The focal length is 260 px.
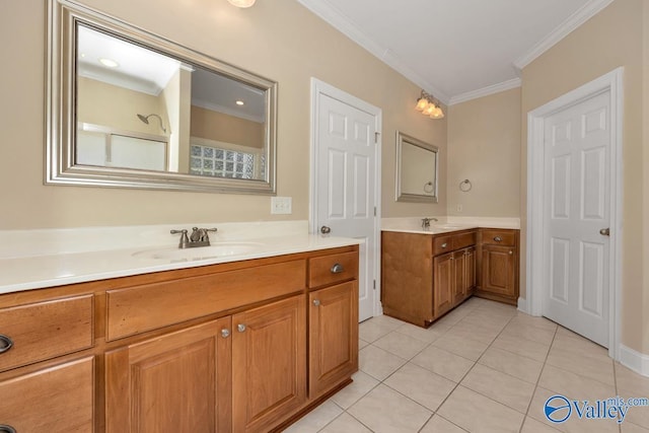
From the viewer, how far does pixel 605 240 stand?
6.69 ft

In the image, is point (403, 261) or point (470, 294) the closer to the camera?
point (403, 261)

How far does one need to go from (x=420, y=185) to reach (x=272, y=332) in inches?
106

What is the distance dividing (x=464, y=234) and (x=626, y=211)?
122 centimetres

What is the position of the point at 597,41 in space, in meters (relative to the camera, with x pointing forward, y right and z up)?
(2.04, 2.14, 1.37)

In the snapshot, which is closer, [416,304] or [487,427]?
[487,427]

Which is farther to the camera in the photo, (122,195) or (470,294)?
(470,294)

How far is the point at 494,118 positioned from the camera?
132 inches

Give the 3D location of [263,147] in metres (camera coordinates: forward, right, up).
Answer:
(1.75, -0.41, 0.46)

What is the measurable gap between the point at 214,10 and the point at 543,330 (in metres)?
3.53

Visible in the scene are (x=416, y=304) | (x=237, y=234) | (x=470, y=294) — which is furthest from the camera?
(x=470, y=294)

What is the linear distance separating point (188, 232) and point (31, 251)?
57 cm

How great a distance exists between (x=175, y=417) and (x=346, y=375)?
3.06ft

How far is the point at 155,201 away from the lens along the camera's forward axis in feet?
4.42

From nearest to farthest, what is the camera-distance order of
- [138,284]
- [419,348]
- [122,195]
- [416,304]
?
[138,284]
[122,195]
[419,348]
[416,304]

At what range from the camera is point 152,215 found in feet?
4.38

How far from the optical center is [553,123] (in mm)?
2541

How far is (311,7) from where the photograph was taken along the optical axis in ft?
6.58

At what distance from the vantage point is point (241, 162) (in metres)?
1.67

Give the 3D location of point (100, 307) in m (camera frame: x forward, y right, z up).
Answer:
(0.77, -0.66, -0.27)

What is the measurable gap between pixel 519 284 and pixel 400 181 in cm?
173

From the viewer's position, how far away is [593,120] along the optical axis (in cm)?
214

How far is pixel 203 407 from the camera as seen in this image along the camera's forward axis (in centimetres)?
97
